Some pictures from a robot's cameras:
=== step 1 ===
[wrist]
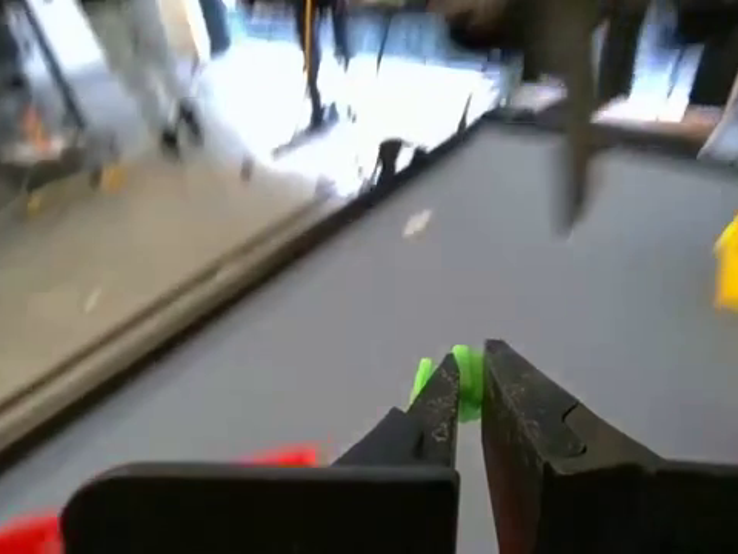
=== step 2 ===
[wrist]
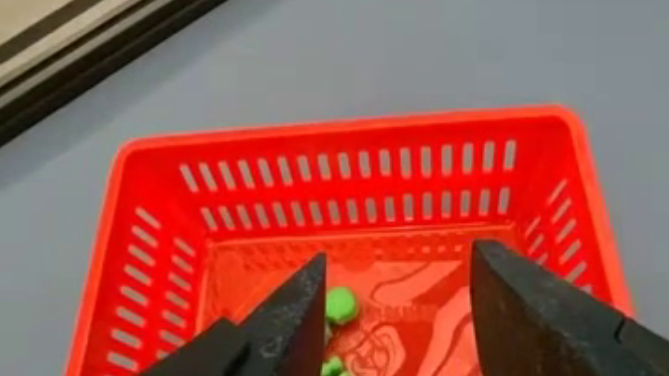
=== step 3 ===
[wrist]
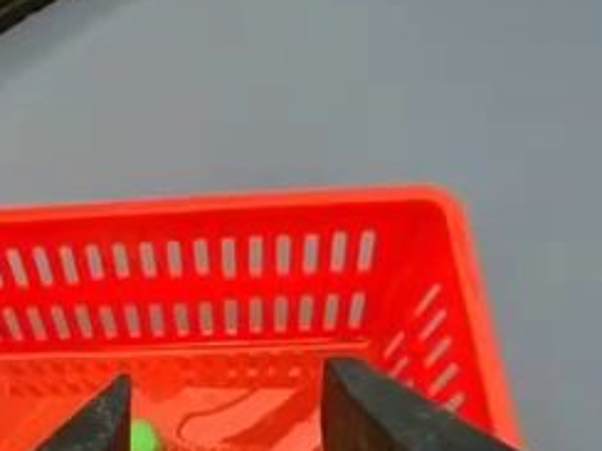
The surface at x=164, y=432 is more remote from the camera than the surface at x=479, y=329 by 3.8 cm.
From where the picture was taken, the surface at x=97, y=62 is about 31.3 cm away.
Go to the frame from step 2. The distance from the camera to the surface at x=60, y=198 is 27.8 cm.
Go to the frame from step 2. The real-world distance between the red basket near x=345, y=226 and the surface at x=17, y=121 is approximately 18.1 cm.
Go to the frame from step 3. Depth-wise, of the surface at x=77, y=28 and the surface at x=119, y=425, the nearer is the surface at x=119, y=425.
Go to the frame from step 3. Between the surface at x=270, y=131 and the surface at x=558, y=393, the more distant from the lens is the surface at x=270, y=131.
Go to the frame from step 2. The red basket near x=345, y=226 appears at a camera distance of 24.7 cm.
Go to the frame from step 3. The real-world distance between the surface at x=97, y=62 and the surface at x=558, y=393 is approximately 20.3 cm.
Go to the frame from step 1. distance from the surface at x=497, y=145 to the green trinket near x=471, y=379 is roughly 64.9 cm
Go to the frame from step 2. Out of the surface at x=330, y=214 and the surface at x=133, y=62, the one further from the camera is the surface at x=133, y=62.
